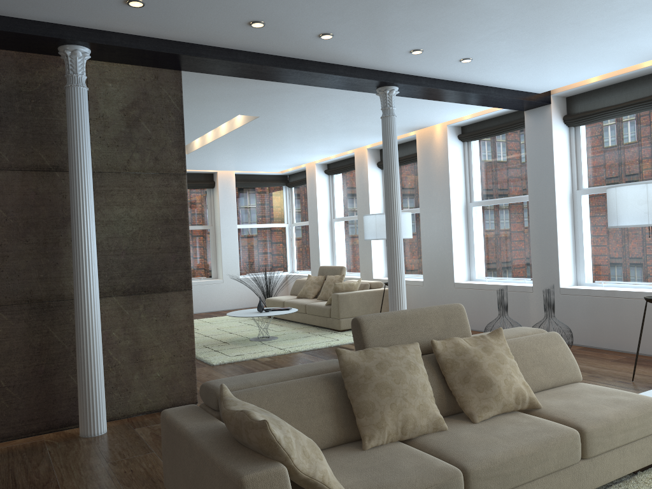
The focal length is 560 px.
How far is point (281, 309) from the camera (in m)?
8.230
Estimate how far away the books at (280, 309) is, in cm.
826.0
